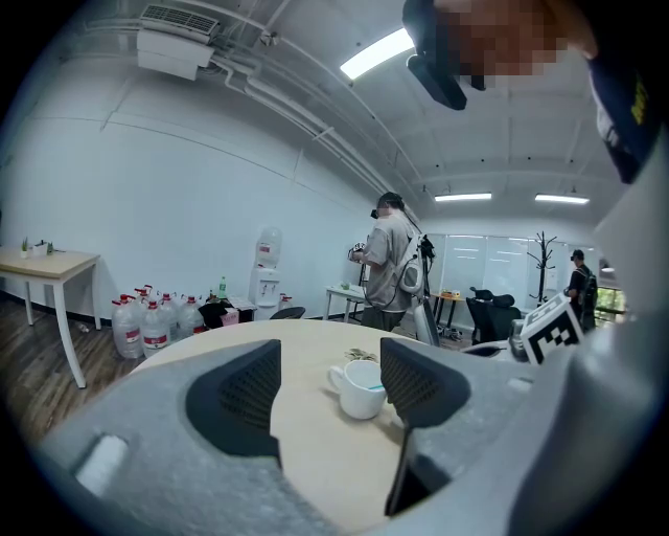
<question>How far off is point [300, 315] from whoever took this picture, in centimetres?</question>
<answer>~114 centimetres.</answer>
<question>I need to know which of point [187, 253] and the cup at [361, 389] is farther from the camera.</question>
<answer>Point [187, 253].</answer>
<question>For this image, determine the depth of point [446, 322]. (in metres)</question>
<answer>~3.47 metres.</answer>
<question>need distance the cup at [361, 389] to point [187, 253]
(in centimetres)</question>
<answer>~192 centimetres.</answer>
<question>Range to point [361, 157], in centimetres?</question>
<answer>~217 centimetres.</answer>
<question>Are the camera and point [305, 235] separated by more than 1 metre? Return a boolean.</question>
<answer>True</answer>
